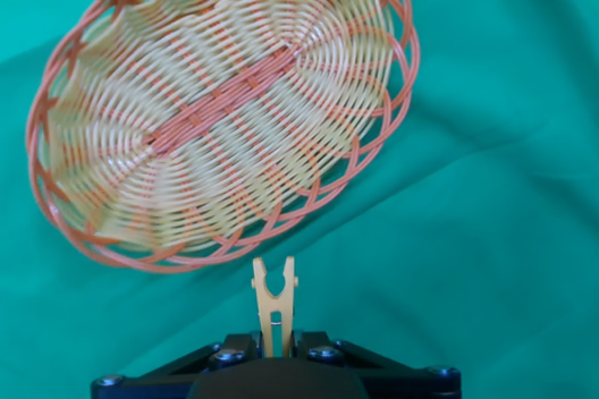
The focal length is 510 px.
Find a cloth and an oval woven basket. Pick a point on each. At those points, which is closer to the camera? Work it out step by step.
Cloth: at (470, 259), depth ≈ 39.0 cm
Oval woven basket: at (216, 112), depth ≈ 28.7 cm
Comparison: 28.7 < 39.0
Closer to the camera: oval woven basket
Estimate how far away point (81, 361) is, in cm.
29.5
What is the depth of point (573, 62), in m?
0.386
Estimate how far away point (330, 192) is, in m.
0.291
